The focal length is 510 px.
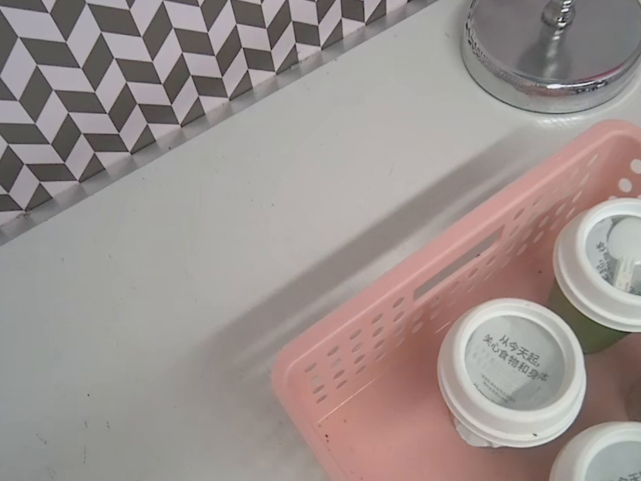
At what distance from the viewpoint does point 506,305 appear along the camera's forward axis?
270mm

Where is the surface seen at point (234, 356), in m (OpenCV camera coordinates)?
(-0.060, 0.078, 0.346)

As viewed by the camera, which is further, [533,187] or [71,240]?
[71,240]

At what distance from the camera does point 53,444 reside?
0.320 metres

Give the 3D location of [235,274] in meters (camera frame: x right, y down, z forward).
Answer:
(-0.064, 0.027, 0.382)

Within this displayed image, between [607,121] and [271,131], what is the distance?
24.7cm

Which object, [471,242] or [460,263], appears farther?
[460,263]

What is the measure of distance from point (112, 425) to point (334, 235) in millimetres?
204

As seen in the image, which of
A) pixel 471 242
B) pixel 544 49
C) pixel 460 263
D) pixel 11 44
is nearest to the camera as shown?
pixel 471 242

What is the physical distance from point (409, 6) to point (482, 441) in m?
0.417

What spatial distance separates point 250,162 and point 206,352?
0.516 feet

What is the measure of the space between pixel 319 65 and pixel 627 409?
0.368m

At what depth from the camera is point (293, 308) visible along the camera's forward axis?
0.363 metres

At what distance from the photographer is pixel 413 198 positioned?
0.408 m

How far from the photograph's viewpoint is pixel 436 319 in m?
0.333

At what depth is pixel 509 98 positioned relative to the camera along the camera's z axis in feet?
1.469

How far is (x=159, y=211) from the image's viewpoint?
412 mm

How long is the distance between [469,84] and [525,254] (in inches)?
6.75

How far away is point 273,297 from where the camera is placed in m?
0.370

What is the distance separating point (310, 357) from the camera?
0.264m

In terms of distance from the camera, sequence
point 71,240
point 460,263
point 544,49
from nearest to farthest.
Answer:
point 460,263
point 71,240
point 544,49

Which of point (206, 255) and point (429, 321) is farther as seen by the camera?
point (206, 255)

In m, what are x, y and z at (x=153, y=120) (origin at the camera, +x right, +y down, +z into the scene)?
(-0.145, -0.094, 0.455)
